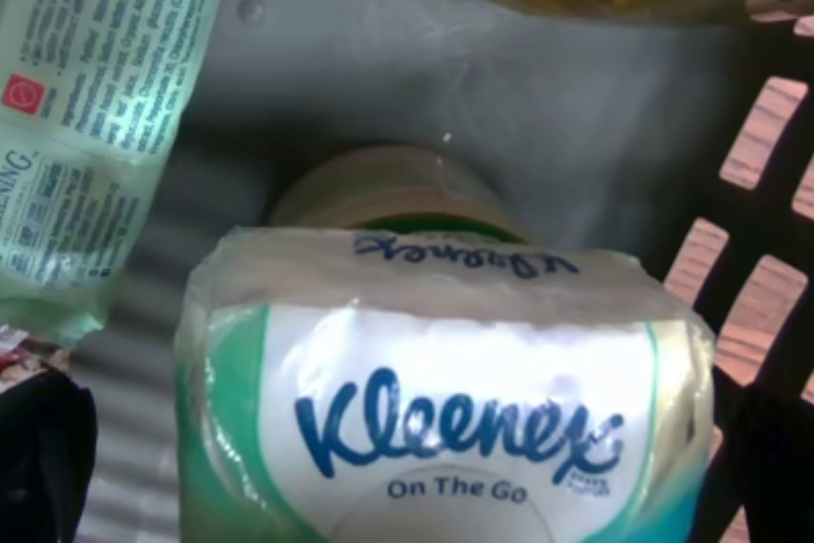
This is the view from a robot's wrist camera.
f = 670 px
If I'm looking through this camera, how far away is the tissue pack? Use a full sentence.
The distance between the lens and the tissue pack is 60 mm.
Give me the in-plane correction for aiming the gripper at the tissue pack. Use a full sentence.
In the plane perpendicular to the gripper's axis, the tool must move to align with the tissue pack by 5 mm to the right and 27 mm up.
